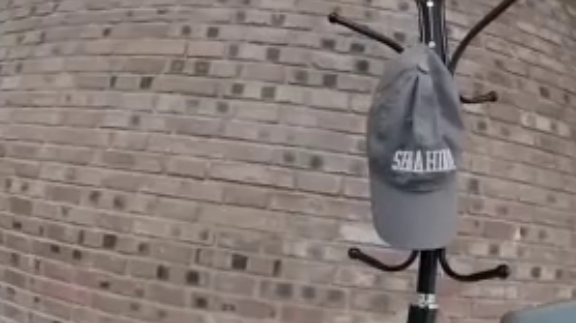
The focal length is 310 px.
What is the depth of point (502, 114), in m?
0.873
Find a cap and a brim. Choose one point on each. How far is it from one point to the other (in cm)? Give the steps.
Cap: pixel (415, 127), depth ~ 38.2 cm
Brim: pixel (409, 220), depth ~ 41.7 cm
Gap across the image ~ 12.3 cm
Depth gap = 41.7 - 38.2 = 3.5 cm
Total distance = sqrt(gap across the image**2 + depth gap**2) = sqrt(12.3**2 + 3.5**2) = 12.8 cm
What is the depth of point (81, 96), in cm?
87.9
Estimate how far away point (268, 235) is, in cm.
84.8
